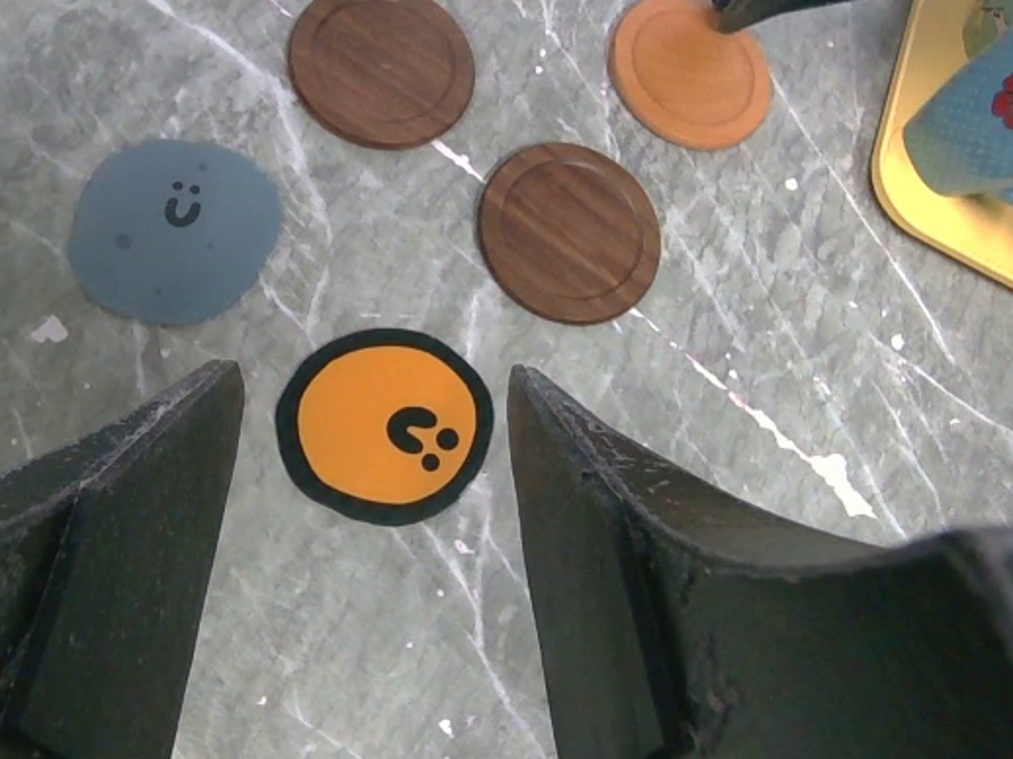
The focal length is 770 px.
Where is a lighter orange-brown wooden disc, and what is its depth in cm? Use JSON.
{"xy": [693, 83], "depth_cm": 39.6}
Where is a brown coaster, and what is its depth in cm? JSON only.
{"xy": [568, 220], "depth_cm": 36.1}
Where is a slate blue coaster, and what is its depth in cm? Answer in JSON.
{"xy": [176, 220], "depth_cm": 33.1}
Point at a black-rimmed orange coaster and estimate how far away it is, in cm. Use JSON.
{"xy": [386, 417], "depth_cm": 32.3}
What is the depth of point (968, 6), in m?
0.451
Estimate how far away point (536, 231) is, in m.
0.356
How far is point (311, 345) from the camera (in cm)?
32.8
